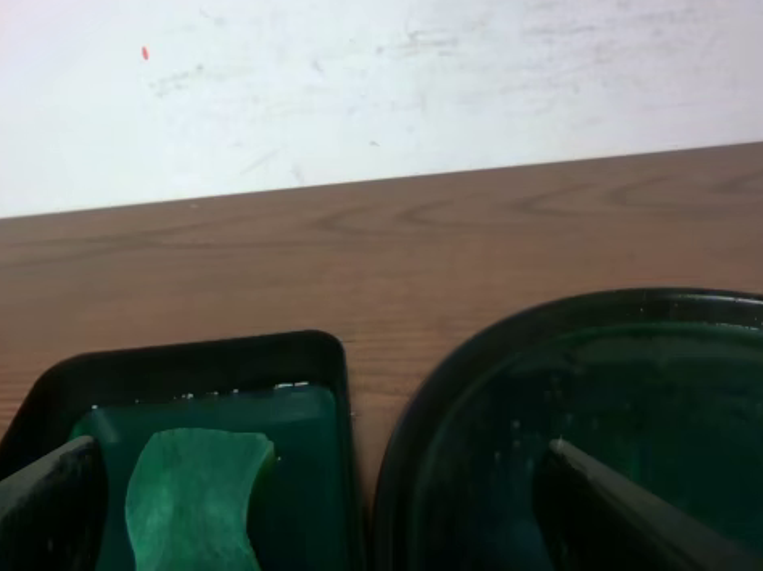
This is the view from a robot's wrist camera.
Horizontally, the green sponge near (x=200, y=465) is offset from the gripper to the left.
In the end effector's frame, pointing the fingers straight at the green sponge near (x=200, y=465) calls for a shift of 0.06 m to the left and 0.12 m down.
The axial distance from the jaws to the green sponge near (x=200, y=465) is 0.12 m.
